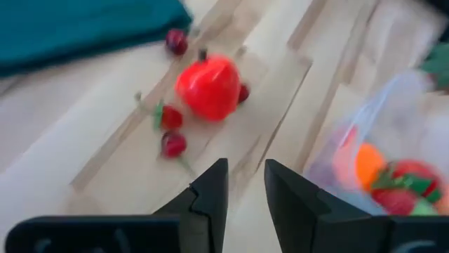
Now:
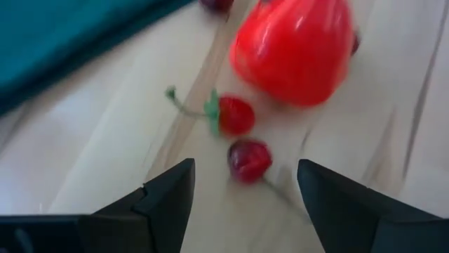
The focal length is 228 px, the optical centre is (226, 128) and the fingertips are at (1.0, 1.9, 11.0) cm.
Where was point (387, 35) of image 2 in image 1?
[268, 92]
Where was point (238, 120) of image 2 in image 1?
[172, 120]
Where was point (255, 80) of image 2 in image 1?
[186, 102]
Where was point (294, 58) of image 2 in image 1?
[207, 95]
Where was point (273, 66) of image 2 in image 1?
[197, 96]
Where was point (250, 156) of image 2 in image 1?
[176, 140]
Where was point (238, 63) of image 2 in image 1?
[178, 90]
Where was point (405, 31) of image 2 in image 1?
[278, 92]
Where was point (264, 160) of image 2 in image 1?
[183, 145]
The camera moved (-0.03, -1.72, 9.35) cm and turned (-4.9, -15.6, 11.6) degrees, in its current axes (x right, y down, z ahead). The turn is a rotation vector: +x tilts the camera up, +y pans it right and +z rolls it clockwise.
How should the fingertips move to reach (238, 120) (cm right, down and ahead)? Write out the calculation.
In image 1: (172, 120)
Lens distortion: small
With the camera's turn undone = (172, 120) rotated by (4.9, 15.6, -11.6) degrees = (232, 105)
Disparity in y = 105 - 120 = -15 px
Pixels from centre = 105 - 128 = -23 px
Depth = (focal length × move down - pixels from centre × move ahead) / disparity = (228 × (-1.72) - (-23) × 9.35) / (-15) = (-392.16 - (-215.05)) / (-15) = -177.11 / (-15) = 11.8 cm
Right of the camera = (x - centre x) × depth / focal length = (238 - 226) × 11.8 / 228 = 0.6 cm
Down from the camera = (y - centre y) × depth / focal length = (120 - 128) × 11.8 / 228 = -0.4 cm
From the fingertips = (right, down, depth) - fingertips = (0.6, -0.4, 11.8) - (1.0, 1.9, 11.0) = (-0.4, -2.3, 0.8) cm
Between the fingers? no
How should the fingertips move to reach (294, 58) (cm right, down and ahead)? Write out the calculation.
In image 1: (207, 95)
Lens distortion: small
With the camera's turn undone = (207, 95) rotated by (4.9, 15.6, -11.6) degrees = (261, 73)
Disparity in x = 261 - 294 = -33 px
Pixels from centre = 261 - 226 = 35 px
Depth = (focal length × move right - pixels from centre × move ahead) / disparity = (228 × (-0.03) - 35 × 9.35) / (-33) = (-6.84 - 327.25) / (-33) = -334.09 / (-33) = 10.1 cm
Right of the camera = (x - centre x) × depth / focal length = (294 - 226) × 10.1 / 228 = 3.0 cm
Down from the camera = (y - centre y) × depth / focal length = (58 - 128) × 10.1 / 228 = -3.1 cm
From the fingertips = (right, down, depth) - fingertips = (3.0, -3.1, 10.1) - (1.0, 1.9, 11.0) = (2.0, -5.0, -0.9) cm
Between the fingers? no
